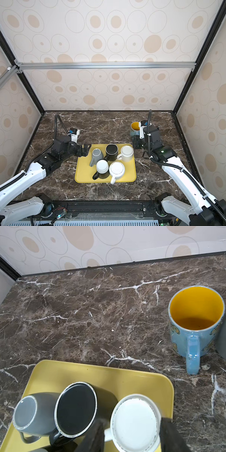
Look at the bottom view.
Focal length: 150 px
1. Between the spot at pixel (22,365) and the spot at pixel (191,318), what's the distance? [mm] Digits only.
496
2. Is it more than 400 mm from the camera to the spot at pixel (178,328)? True or false?
False.
3. Quick one: the spot at pixel (40,295) or the spot at pixel (108,417), which is farther out from the camera?
spot at pixel (40,295)
4. How far is the spot at pixel (178,328) to the spot at pixel (108,417)? [mm] Digits only.
190
5. More than 200 mm between the camera and the spot at pixel (191,318)? True or false?
True.
6. Guess how far the spot at pixel (22,365) is from the lens. [mm] Digits only.
490
7. Camera-to-spot at pixel (224,274) range? [mm] Digits only.
349
